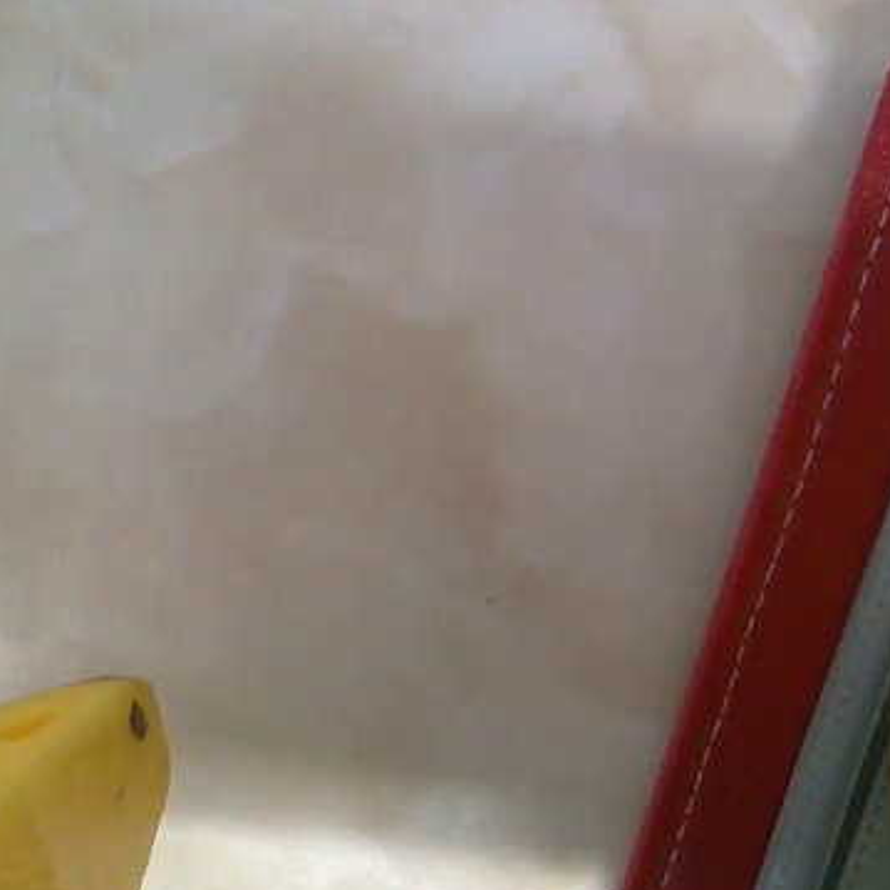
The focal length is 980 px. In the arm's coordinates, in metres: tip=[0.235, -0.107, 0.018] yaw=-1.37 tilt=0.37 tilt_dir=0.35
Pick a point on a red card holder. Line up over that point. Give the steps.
Red card holder: at (819, 521)
Spot straight below the gripper: (543, 689)
Gap right in the image ~ 0.027 m
Gap up in the image ~ 0.021 m
Image right, in the arm's axes = (cos(yaw), sin(yaw)) = (cos(-1.37), sin(-1.37)) = (0.199, -0.980)
Image up, in the arm's axes = (-sin(yaw), cos(yaw)) = (0.980, 0.199)
Move = gap right * image right + gap up * image up = 0.027 * (0.199, -0.980) + 0.021 * (0.980, 0.199) = (0.026, -0.022) m
Goal = tip + move = (0.235, -0.107) + (0.026, -0.022) = (0.261, -0.129) m
Distance to move = sqrt(0.026**2 + (-0.022)**2) = 0.034 m
Already lined up (within 0.02 m)? 0.034 >= 0.02, so no
